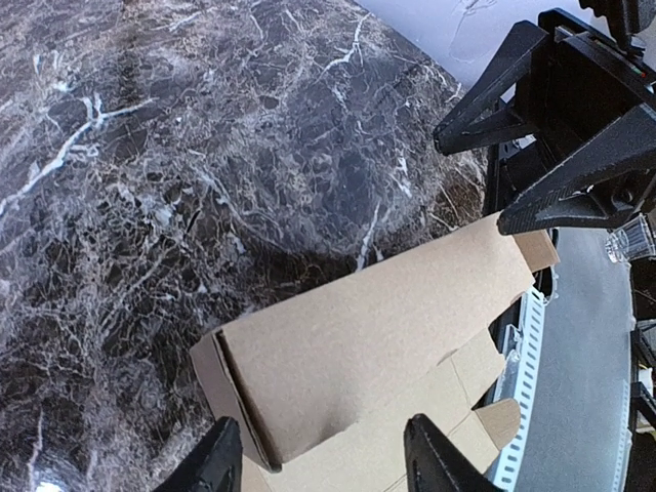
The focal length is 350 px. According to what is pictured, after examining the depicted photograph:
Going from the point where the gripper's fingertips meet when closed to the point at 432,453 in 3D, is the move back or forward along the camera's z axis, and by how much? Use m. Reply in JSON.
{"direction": "back", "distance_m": 0.020}

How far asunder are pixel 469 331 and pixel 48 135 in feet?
0.908

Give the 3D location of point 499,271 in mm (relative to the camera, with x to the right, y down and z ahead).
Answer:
(97, 13, 172)

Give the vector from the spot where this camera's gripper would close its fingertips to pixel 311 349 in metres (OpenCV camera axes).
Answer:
(-0.005, -0.020, 0.023)

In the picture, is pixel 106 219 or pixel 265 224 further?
pixel 265 224

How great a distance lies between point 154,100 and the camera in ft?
0.739

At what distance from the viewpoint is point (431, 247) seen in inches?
6.21

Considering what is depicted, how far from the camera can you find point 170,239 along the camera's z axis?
0.199 m

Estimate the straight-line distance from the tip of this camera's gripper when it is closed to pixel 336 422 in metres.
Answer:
0.018

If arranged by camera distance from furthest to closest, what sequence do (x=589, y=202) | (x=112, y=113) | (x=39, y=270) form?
(x=112, y=113)
(x=39, y=270)
(x=589, y=202)

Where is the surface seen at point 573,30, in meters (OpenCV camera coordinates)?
(0.127, -0.109, 0.120)

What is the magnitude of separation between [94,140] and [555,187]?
25.6 cm

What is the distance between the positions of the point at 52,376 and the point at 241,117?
21.9 centimetres

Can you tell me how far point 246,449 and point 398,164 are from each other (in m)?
0.273

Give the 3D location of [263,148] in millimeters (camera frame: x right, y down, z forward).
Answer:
(-41, -74, 253)

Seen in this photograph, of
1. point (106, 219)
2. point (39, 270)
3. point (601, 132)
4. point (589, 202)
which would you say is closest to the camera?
point (601, 132)

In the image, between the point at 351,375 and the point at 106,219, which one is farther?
the point at 106,219

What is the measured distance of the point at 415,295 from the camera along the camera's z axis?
143 mm

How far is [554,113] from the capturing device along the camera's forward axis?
151 millimetres

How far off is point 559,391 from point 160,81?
0.503 m

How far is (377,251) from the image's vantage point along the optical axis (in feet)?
0.877

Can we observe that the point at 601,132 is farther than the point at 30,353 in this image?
No

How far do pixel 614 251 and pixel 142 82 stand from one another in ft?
2.629

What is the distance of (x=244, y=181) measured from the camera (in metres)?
0.236

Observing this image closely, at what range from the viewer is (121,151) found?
20.2cm

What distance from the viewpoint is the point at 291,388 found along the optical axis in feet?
0.354

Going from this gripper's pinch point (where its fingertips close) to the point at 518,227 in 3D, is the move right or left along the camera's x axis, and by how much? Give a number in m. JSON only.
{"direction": "right", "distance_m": 0.077}
